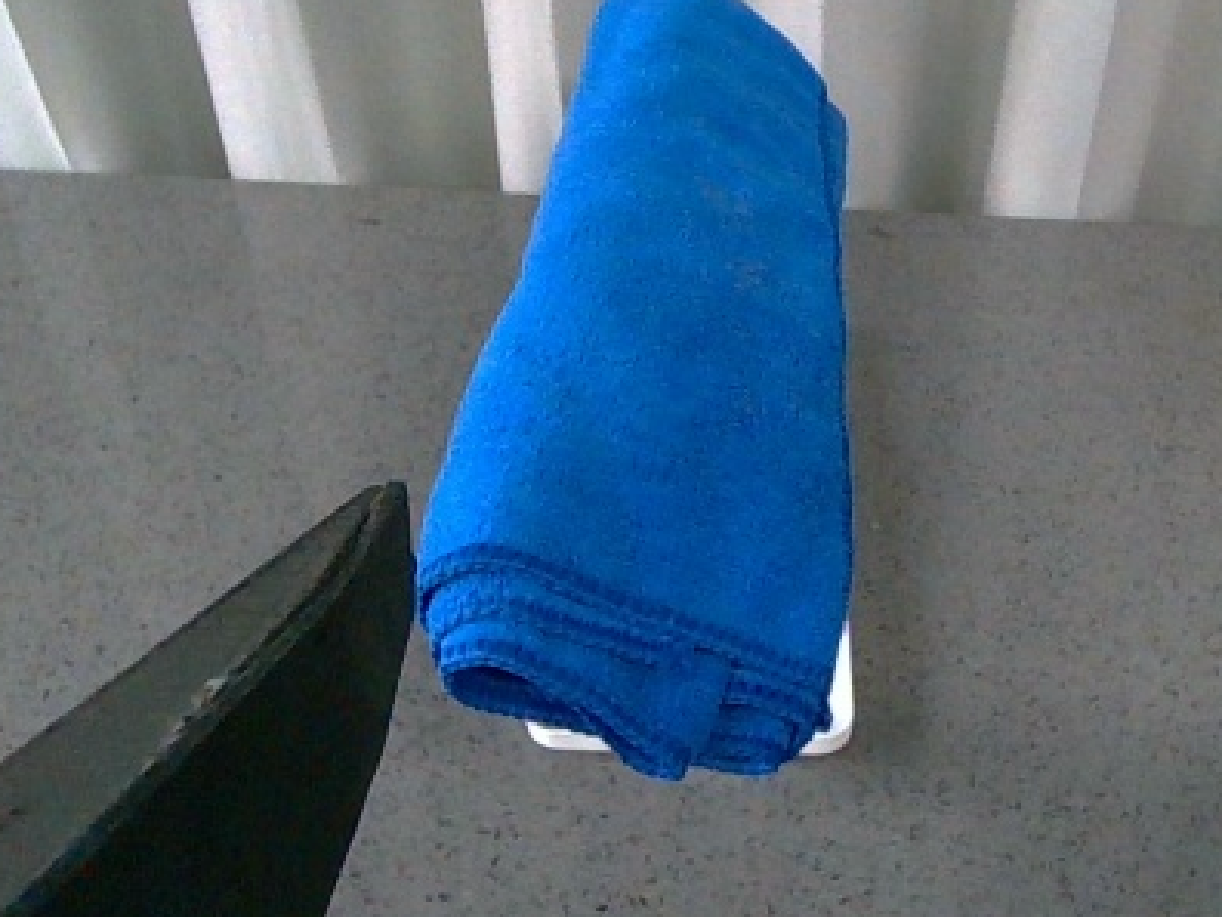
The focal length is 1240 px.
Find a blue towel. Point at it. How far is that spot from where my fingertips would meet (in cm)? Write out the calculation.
Where the fingertips would meet: pixel (900, 537), depth ≈ 10.2 cm
Blue towel: pixel (631, 566), depth ≈ 27.5 cm
Forward = object depth - fingertip depth = 27.5 - 10.2 = 17.3 cm
Right of the fingertips ≈ -4.5 cm
Down from the fingertips ≈ 4.3 cm
Straight-line distance = √(forward² + right² + down²) = √(17.3² + (-4.5)² + 4.3²) = 18.4 cm
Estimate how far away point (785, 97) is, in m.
0.451
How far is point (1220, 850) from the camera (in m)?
0.378
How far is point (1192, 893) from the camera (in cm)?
36.5
